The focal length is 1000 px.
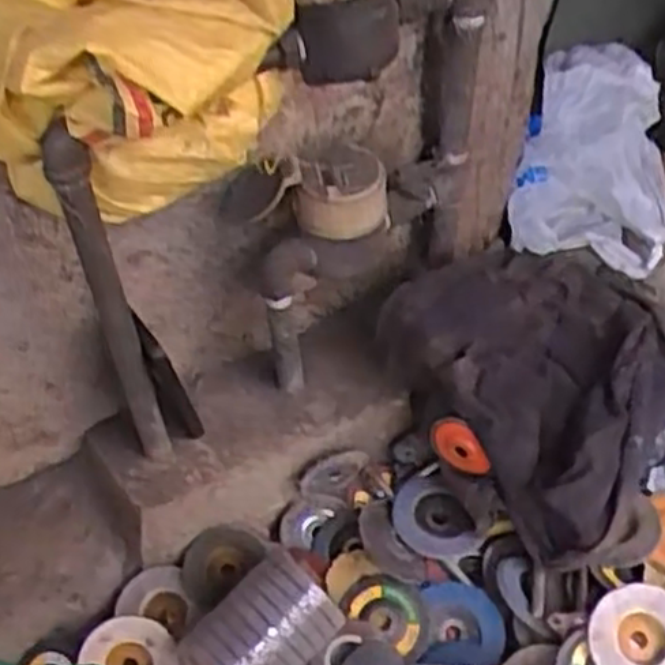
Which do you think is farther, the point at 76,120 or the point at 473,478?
the point at 473,478

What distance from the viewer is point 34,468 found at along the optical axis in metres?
1.038

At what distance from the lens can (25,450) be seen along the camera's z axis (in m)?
1.015

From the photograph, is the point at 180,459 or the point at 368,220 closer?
the point at 368,220

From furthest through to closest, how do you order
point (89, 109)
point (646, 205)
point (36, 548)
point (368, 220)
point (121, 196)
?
1. point (646, 205)
2. point (36, 548)
3. point (368, 220)
4. point (121, 196)
5. point (89, 109)

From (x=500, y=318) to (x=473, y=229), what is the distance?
204mm

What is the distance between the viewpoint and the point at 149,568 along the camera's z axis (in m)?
1.022

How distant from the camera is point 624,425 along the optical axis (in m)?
0.976

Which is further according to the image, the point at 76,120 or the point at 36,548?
the point at 36,548

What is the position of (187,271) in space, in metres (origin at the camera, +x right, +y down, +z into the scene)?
(-0.142, -0.059, 0.977)

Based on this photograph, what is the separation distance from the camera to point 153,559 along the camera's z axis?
1026 mm

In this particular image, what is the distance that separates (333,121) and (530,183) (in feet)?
0.969

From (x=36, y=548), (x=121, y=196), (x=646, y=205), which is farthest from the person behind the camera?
(x=646, y=205)

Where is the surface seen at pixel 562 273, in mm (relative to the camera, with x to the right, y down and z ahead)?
(235, -60, 1044)

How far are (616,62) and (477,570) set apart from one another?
0.624m

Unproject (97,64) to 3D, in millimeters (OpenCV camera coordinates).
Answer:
(-152, -173, 657)

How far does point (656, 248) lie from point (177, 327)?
0.596 meters

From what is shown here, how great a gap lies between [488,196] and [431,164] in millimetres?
188

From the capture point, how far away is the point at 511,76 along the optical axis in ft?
3.446

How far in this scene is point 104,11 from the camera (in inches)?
26.50

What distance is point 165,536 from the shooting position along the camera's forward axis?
1011mm

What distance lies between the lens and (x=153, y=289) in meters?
0.976

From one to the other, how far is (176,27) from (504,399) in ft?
1.591
